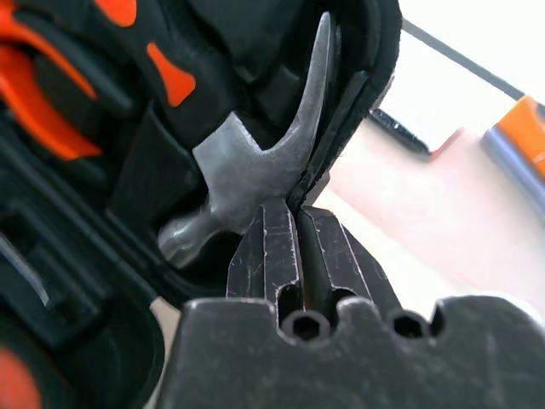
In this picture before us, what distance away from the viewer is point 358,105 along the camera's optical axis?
0.295 ft

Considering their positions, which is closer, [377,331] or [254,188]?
[377,331]

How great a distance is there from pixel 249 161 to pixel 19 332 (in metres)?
0.10

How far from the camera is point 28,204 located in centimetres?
15.5

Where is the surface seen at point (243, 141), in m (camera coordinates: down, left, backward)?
(-0.019, 0.008, -0.106)

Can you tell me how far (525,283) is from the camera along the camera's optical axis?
0.852 ft

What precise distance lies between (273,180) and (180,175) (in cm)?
4.5

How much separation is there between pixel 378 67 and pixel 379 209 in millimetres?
190

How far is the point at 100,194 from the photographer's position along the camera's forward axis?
164 mm

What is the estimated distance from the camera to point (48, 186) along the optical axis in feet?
0.53

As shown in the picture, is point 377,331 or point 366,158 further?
point 366,158

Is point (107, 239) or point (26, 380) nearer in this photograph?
point (26, 380)

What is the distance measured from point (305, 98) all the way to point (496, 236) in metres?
0.27

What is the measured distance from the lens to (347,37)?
0.290 ft

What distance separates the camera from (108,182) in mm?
162

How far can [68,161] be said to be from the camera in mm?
160

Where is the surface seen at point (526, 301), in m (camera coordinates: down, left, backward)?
(0.073, -0.187, -0.246)
